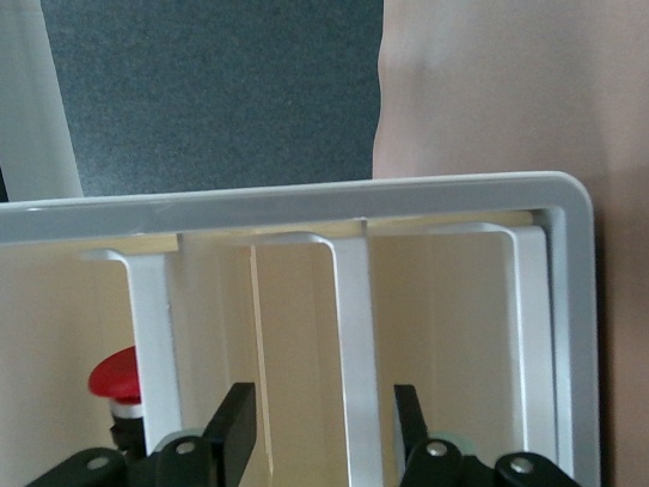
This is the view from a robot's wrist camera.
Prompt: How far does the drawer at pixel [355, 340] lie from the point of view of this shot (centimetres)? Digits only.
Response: 15.9

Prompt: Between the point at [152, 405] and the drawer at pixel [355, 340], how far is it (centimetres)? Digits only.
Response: 7.0

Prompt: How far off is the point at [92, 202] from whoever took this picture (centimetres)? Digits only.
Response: 14.3

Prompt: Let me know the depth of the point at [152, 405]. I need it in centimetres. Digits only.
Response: 15.3

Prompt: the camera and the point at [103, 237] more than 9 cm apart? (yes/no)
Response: Yes.

